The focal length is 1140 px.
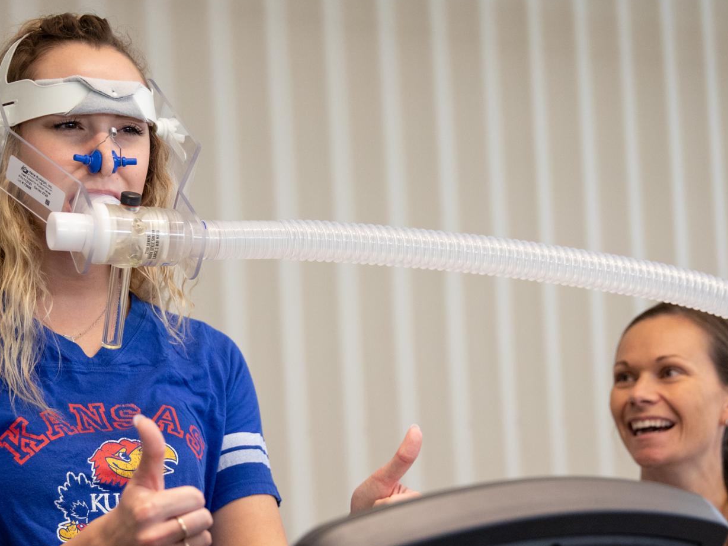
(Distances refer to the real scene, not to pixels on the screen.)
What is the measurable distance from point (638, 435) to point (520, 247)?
0.85 metres

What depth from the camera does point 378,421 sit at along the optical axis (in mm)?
2826

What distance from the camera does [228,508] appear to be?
60.9 inches

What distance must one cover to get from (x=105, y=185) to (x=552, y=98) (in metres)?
1.87

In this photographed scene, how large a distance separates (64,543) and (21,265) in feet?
1.32

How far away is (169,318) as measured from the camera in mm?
1605

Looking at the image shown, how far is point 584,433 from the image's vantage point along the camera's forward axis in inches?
119

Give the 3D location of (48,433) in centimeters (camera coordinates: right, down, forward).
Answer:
(-38, 19, 138)

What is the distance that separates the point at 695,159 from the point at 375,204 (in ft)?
3.26

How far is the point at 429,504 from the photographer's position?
0.57 metres

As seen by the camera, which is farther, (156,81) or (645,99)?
(645,99)

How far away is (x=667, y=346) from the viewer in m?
2.21

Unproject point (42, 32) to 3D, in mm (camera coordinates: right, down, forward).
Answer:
(-446, -334, 1591)

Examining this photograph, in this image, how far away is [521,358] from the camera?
2.98 meters

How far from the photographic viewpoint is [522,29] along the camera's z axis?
3036 mm

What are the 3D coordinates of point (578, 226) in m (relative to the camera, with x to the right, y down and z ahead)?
(0.58, -0.13, 3.08)

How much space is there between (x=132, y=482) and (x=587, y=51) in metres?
2.41

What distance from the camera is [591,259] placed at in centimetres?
145

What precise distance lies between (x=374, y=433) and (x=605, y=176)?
3.18 ft

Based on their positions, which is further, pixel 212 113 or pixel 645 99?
pixel 645 99
